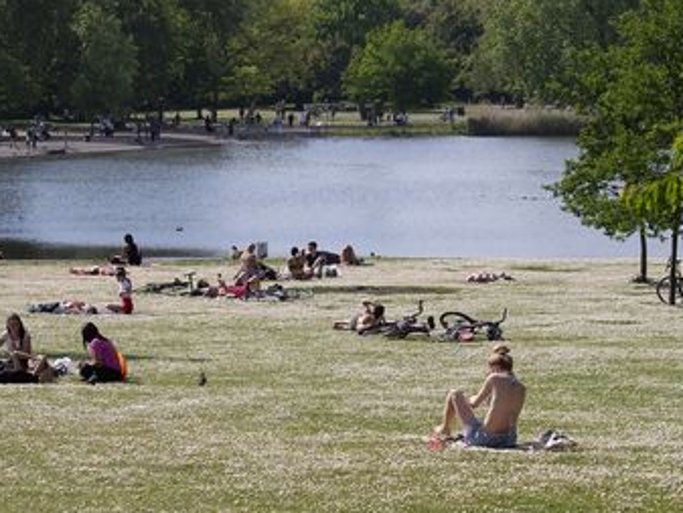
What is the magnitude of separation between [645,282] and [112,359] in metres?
29.5

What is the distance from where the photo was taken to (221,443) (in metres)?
24.2

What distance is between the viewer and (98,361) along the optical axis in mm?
31468

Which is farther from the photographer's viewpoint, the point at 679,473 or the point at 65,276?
the point at 65,276

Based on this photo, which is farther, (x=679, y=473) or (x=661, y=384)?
(x=661, y=384)

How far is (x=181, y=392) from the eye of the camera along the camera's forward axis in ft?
100

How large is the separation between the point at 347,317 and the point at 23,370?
1502 cm

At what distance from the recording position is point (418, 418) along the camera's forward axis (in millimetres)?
27154

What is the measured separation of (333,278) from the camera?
58898 mm

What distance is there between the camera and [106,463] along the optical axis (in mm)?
22370

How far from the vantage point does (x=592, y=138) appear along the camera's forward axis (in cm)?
5824

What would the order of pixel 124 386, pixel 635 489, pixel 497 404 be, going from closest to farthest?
pixel 635 489 → pixel 497 404 → pixel 124 386

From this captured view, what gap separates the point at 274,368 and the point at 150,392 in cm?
480

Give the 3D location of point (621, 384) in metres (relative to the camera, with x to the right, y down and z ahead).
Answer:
(4.55, 2.08, 32.09)

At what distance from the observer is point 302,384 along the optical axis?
32220mm

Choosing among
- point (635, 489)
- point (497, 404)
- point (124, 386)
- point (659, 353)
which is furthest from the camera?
point (659, 353)

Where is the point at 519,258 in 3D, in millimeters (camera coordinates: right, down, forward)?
(6859, 80, 76134)

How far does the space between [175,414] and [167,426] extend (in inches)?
56.2

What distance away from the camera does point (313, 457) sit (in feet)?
75.3

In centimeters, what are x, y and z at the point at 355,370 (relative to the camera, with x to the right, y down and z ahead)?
(25, 197, 3456)

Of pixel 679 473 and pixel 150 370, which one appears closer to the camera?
pixel 679 473

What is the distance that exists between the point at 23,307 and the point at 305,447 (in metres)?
24.6

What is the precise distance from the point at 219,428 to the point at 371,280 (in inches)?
1296
